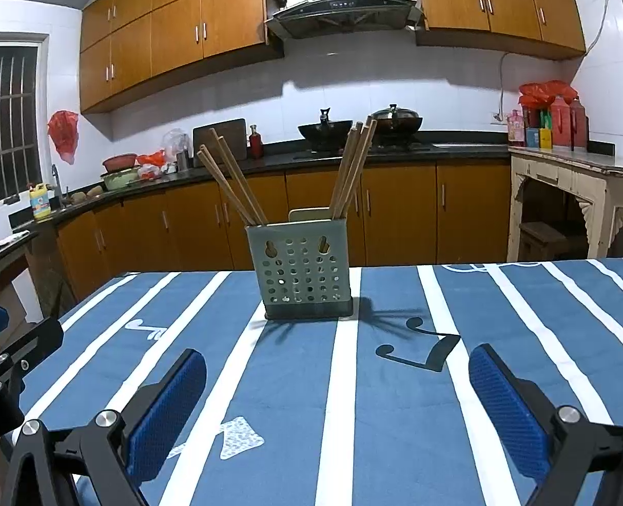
How far off is the surface at (273, 166) from the surface at (118, 217)? Reply in plain English.
The 3D distance between the surface at (118, 217) and the surface at (273, 166) comes to 1.10 metres.

what depth is the surface at (366, 112) at
Reply in plain English.
Along the camera's viewing axis, the surface at (366, 112) is 1.91 metres out.

camera to the surface at (234, 226) distance pls
Reply in plain English.
From the viewpoint of this photo, the surface at (234, 226) is 1.73 metres away.

Is the surface at (118, 217) nearer the camera than the surface at (199, 302) is? Write 1 for yes and 0 for no.
0

